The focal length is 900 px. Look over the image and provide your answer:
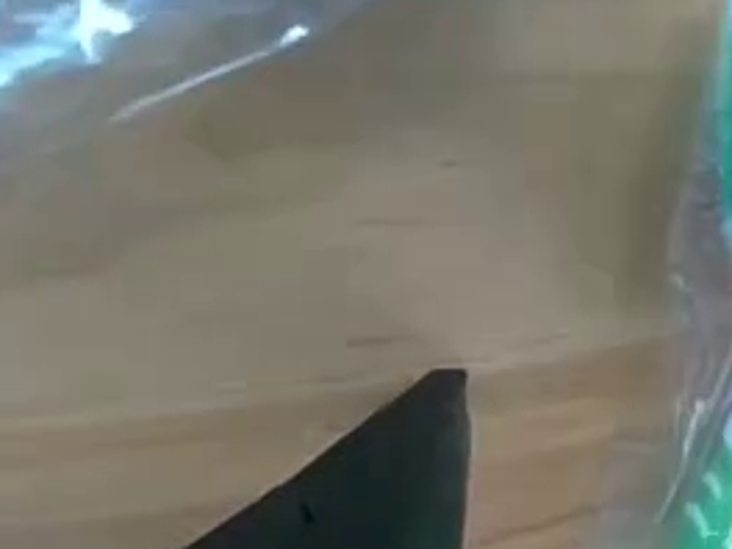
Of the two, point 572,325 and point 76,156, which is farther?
point 572,325

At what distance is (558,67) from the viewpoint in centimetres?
9.0

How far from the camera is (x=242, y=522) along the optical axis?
0.071 metres

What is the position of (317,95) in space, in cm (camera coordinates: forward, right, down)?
(8.6, -0.4, -1.7)

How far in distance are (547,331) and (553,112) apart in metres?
0.027

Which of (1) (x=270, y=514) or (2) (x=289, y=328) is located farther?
(2) (x=289, y=328)

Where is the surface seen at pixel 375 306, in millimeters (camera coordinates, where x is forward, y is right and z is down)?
(99, 1, 3)

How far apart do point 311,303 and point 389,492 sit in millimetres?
28

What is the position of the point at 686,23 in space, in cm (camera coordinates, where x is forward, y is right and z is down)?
(9.0, 3.4, -2.7)

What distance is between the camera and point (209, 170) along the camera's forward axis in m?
0.088

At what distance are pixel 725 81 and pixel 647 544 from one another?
68 millimetres

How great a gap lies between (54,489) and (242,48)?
0.050 metres

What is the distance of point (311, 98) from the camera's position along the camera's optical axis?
86 mm

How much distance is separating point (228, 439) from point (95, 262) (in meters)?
0.025

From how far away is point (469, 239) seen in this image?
0.097 metres

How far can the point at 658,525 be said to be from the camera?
0.404 ft

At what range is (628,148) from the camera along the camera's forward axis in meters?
0.096

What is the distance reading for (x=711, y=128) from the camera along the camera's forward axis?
97mm

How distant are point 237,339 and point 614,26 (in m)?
0.051

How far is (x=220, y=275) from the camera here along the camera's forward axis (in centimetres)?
9.3

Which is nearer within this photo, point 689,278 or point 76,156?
point 76,156
